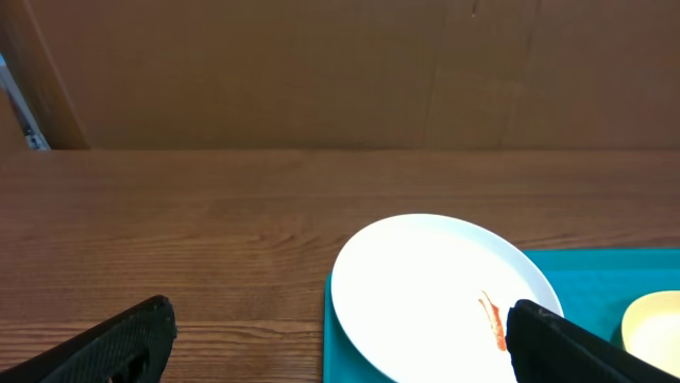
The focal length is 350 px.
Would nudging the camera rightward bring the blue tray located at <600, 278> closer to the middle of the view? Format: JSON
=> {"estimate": "yes"}
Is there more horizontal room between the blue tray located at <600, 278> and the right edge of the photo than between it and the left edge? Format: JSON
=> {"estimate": "no"}
